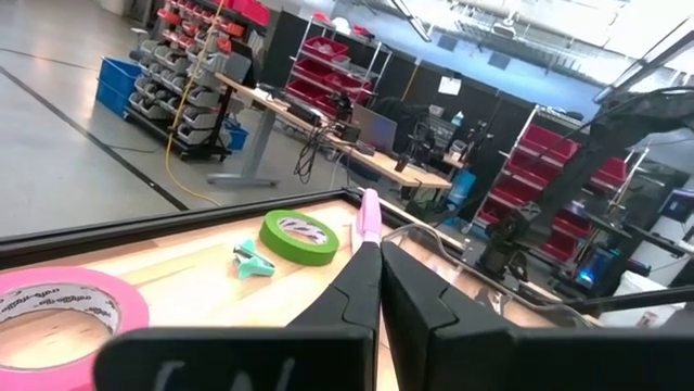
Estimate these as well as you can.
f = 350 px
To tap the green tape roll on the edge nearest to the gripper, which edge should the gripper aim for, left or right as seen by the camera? right
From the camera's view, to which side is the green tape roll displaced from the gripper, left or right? left
